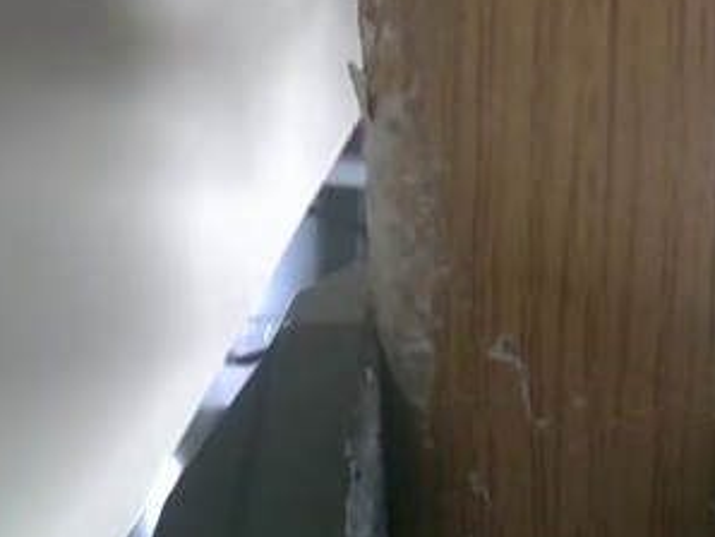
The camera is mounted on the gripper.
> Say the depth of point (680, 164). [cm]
6.1 centimeters
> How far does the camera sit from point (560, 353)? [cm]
6.6 centimeters
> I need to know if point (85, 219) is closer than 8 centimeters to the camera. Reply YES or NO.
NO
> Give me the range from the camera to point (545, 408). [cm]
6.7 centimeters
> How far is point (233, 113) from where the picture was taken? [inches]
8.6 inches
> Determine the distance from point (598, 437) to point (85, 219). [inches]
4.8 inches
